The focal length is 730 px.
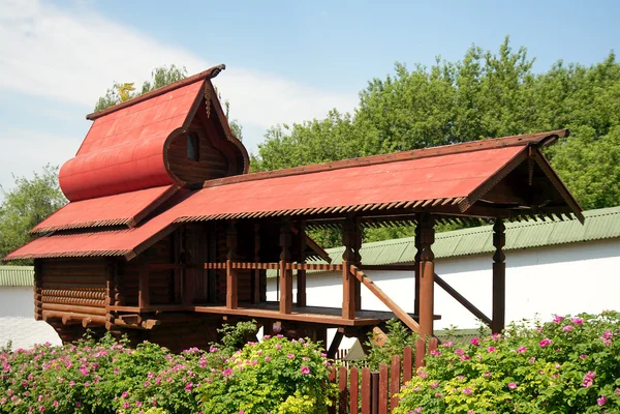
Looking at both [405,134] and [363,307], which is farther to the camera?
[405,134]

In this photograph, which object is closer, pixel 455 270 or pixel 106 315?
pixel 106 315

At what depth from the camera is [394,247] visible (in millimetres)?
23797

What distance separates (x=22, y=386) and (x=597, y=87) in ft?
107

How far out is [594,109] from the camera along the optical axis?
34.9 metres

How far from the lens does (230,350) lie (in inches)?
382

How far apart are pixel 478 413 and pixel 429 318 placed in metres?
3.50

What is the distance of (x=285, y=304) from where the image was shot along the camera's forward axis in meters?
12.1

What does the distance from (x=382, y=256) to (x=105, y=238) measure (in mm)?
11038

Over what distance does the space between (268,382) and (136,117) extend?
11.9 meters

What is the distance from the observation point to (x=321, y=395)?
319 inches

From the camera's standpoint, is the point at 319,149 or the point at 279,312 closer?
the point at 279,312

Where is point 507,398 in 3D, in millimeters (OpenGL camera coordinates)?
(1753, -1698, -6488)

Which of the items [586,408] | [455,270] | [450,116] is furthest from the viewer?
[450,116]

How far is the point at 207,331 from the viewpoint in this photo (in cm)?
1605

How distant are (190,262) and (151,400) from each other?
21.2 feet

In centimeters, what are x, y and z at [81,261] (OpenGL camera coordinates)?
(-503, -119, -1608)

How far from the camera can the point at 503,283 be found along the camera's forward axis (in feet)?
39.3

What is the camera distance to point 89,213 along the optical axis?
17125 millimetres

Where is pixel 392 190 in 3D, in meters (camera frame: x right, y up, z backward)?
(1.18, 0.23, -10.50)

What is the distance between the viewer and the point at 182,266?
14562mm

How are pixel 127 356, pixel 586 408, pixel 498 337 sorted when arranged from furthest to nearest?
pixel 127 356
pixel 498 337
pixel 586 408

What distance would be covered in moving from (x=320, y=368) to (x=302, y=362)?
8.7 inches
